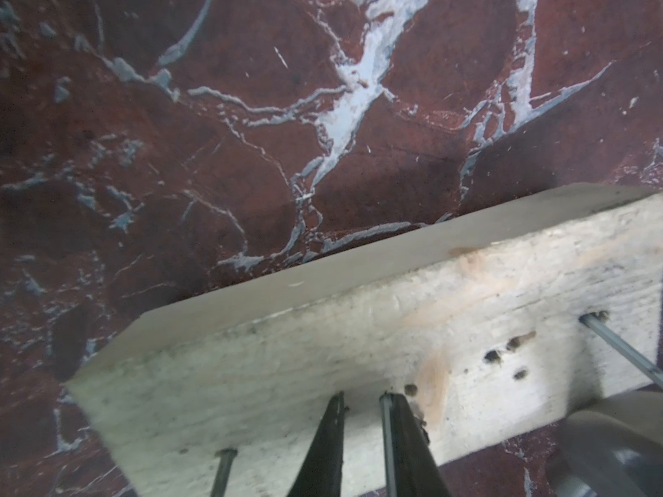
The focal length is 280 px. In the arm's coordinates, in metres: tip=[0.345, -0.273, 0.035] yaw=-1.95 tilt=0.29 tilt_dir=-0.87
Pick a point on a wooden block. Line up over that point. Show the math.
Wooden block: pixel (446, 309)
Going straight down, the gripper lands at: (366, 401)
Offset right in the picture ~ 0.028 m
Offset up in the picture ~ 0.030 m
Picture right, in the arm's axes = (cos(yaw), sin(yaw)) = (cos(-1.95), sin(-1.95)) = (-0.370, -0.929)
Picture up, in the arm's axes = (-sin(yaw), cos(yaw)) = (0.929, -0.370)
Move = offset right * picture right + offset up * picture up = 0.028 * (-0.370, -0.929) + 0.030 * (0.929, -0.370) = (0.018, -0.037) m
Goal = tip + move = (0.345, -0.273) + (0.018, -0.037) = (0.363, -0.310) m
Length of the move = sqrt(0.018**2 + (-0.037)**2) = 0.041 m
Lined up already (within 0.02 m)? 0.041 >= 0.02, so no
